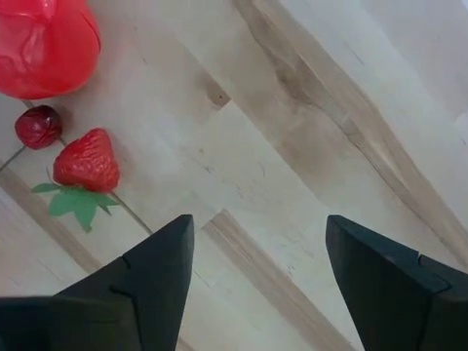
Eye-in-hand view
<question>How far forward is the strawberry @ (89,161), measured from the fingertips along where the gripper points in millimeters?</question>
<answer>51 millimeters</answer>
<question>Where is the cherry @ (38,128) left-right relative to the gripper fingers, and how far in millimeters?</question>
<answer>112 millimeters to the left</answer>
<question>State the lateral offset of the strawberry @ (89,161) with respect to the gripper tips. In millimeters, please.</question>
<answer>84 millimeters to the left</answer>
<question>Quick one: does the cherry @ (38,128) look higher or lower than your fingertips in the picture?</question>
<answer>higher</answer>
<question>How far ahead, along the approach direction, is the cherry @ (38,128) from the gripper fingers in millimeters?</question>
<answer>62 millimeters</answer>
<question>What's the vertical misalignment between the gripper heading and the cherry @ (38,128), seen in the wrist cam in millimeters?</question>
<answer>22 millimeters up</answer>
